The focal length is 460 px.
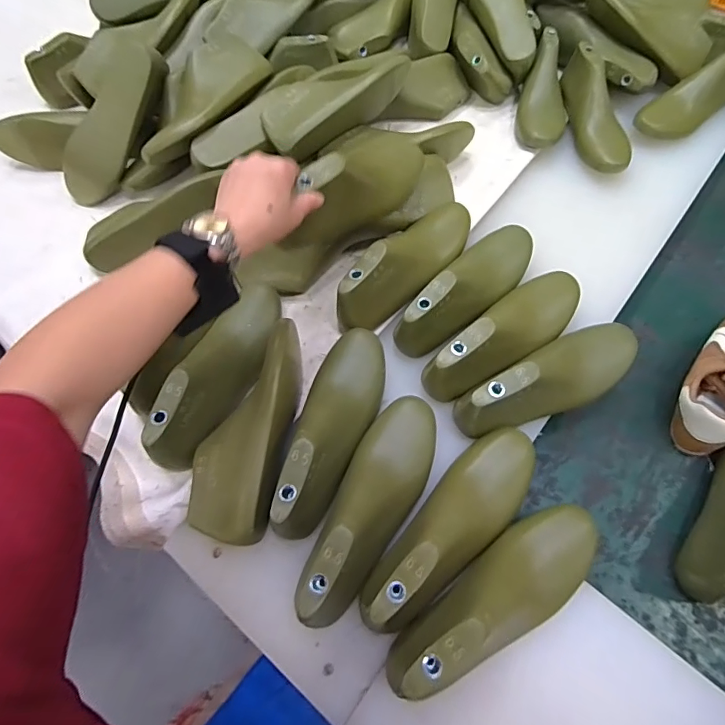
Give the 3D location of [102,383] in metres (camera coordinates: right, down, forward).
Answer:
(-0.177, 0.014, 0.327)

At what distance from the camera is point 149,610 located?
1.17m

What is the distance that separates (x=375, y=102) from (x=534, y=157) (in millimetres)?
260

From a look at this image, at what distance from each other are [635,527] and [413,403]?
296 millimetres

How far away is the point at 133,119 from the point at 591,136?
667 mm

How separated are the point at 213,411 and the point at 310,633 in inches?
9.53

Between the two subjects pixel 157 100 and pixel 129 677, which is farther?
pixel 129 677

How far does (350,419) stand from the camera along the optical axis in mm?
496

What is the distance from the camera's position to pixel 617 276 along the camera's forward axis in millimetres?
610

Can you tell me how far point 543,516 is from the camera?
1.531ft

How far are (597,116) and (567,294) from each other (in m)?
0.33

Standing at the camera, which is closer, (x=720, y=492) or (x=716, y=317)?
(x=720, y=492)

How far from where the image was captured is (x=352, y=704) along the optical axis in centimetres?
43.6

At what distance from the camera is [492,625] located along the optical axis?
15.01 inches

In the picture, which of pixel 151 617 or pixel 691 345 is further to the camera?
pixel 151 617

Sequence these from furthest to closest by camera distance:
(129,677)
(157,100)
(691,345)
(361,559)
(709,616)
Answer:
1. (129,677)
2. (157,100)
3. (691,345)
4. (709,616)
5. (361,559)

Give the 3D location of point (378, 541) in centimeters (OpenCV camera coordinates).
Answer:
(1.6, 17.2, 45.7)

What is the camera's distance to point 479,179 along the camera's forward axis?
68.3 cm

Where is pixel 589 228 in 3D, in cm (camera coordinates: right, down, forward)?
(33.0, -19.4, 64.0)

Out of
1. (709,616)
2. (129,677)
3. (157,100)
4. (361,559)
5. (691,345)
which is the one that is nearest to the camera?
(361,559)

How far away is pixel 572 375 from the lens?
1.634 feet

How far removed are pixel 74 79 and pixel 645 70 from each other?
904 mm

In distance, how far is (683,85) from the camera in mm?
698
